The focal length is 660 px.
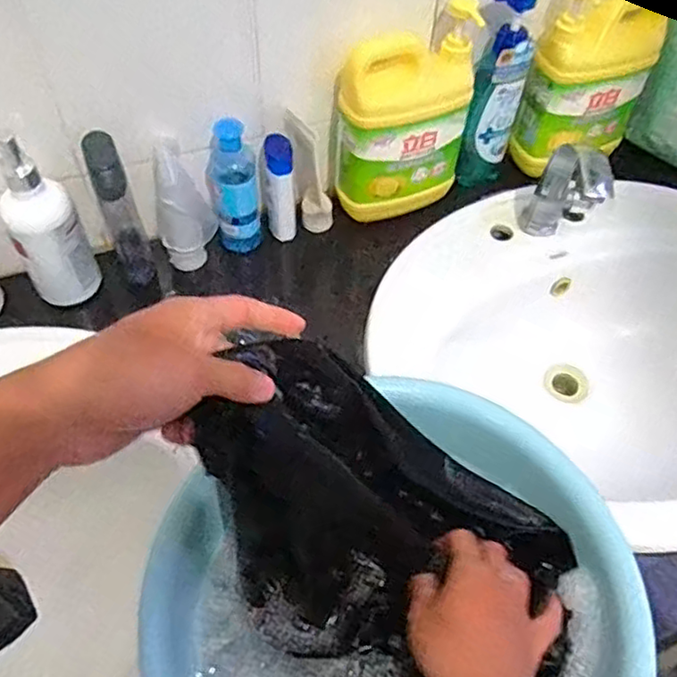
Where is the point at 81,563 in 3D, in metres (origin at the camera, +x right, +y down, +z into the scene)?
(-0.252, 0.220, 0.653)

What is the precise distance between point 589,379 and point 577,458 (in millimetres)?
101

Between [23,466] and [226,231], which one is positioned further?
[226,231]

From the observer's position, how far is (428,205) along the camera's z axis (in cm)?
82.9

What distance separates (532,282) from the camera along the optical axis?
776mm

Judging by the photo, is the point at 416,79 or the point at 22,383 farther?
the point at 416,79

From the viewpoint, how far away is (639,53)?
29.46 inches

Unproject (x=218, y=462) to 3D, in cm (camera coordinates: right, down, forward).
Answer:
(-6.6, 6.8, 36.7)

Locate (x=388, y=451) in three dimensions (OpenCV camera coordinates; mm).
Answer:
(37, 82, 484)

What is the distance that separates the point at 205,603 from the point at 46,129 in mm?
487

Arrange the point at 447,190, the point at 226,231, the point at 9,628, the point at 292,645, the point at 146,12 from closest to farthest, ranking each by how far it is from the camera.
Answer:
the point at 9,628 → the point at 292,645 → the point at 146,12 → the point at 226,231 → the point at 447,190

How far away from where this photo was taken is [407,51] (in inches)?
25.84

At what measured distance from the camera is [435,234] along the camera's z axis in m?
0.786

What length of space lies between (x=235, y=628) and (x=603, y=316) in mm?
583

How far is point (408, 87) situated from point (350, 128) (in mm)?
72

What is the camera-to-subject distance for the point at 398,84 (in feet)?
2.207

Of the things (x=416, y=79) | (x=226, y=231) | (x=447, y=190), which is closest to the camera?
(x=416, y=79)

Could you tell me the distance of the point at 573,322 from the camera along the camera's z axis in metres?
0.847

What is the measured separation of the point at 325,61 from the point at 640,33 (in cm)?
35.4

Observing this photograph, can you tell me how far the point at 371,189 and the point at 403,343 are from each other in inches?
7.18

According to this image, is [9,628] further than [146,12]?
No

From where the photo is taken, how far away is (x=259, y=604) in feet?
1.678

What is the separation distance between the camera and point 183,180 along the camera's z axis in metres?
0.663
